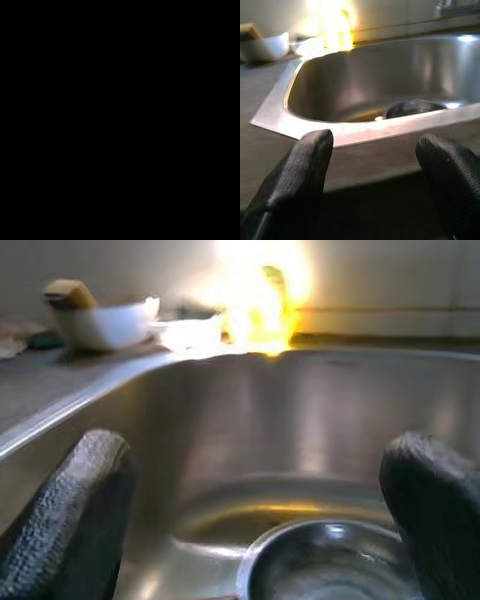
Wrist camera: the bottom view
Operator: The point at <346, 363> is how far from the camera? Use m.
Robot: 0.527 metres
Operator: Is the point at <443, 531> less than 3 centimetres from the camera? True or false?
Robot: False
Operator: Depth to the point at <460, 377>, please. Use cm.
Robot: 48.3 centimetres
